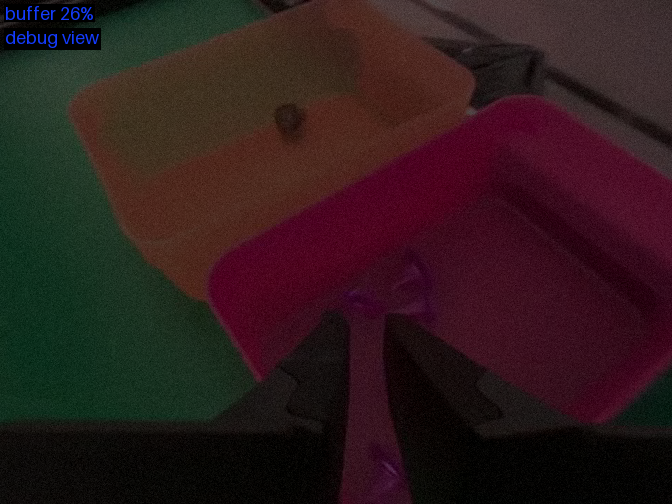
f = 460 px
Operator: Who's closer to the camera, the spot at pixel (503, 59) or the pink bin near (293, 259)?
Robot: The pink bin near (293, 259).
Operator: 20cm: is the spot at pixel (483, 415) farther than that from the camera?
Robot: No.
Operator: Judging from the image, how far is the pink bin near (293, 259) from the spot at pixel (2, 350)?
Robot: 16.6cm.
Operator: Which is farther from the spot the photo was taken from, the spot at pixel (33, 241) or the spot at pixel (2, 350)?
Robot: The spot at pixel (33, 241).
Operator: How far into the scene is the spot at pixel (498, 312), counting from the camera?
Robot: 23.5cm.
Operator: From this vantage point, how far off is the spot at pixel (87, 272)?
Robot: 25.9cm.
